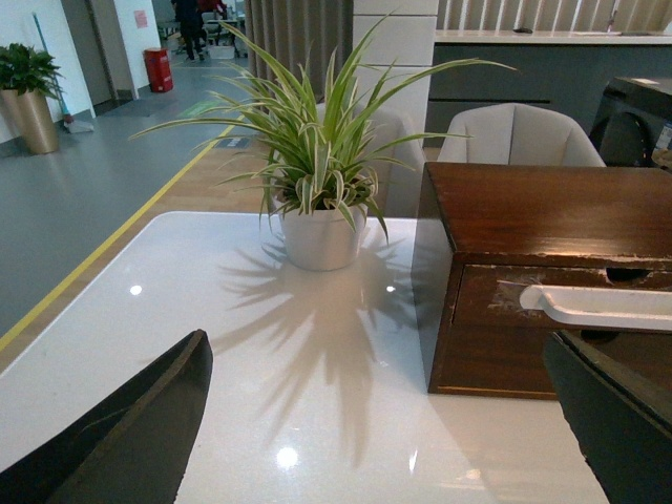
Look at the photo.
point (18, 398) to point (443, 185) dist (inches):
23.5
point (343, 470) vs point (443, 185) closest:
point (343, 470)
real distance point (313, 255) to point (258, 337) (inches):
7.1
depth of point (285, 159) (inches):
26.2
point (18, 398) depth estimate (inches):
20.2
line length point (343, 470) to point (277, 67) (inches):
22.5
camera-to-point (258, 337) distance (inches):
23.9
point (313, 255) z distance from camera (inches):
28.4
